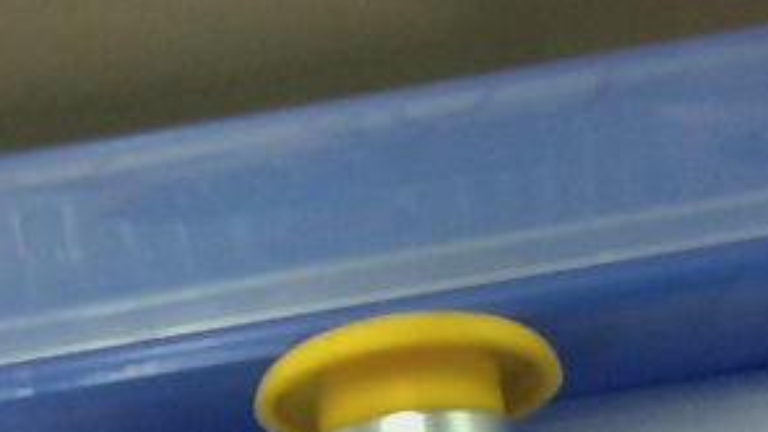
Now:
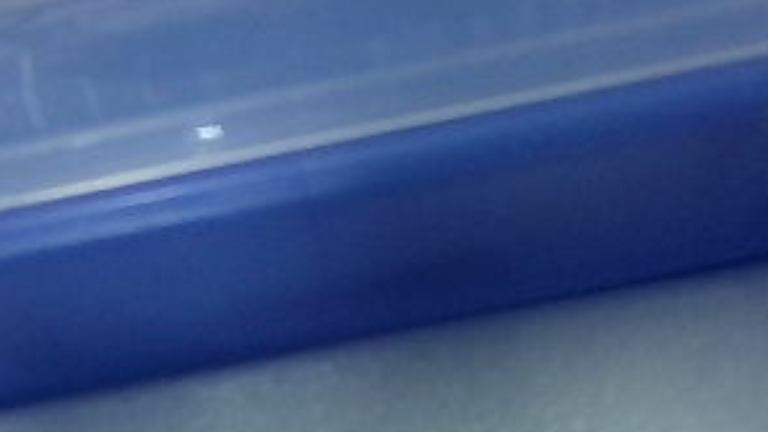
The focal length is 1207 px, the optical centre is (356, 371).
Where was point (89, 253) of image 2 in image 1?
[200, 377]
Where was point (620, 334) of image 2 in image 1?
out of view
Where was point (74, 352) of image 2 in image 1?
out of view
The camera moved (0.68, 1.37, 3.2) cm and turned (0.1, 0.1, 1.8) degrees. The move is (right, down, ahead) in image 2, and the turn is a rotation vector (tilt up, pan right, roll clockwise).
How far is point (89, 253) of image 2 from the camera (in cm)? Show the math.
In image 1: (200, 377)
Lens distortion: small
With the camera's turn undone = (200, 377) rotated by (-0.1, -0.1, -1.8) degrees = (198, 384)
Shift in y = 384 − 253 = 131 px
Pixels from centre = 384 − 371 = 13 px
Depth = (focal length × move down − pixels from centre × move ahead) ÷ shift = (1207 × 1.37 − 13 × 3.2) ÷ 131 = (1653.59 − 41.6) ÷ 131 = 1611.99 ÷ 131 = 12.3 cm
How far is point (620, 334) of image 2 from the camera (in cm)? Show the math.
In image 1: out of view, so can't triangulate
Estimated depth ≈ 15.8 cm
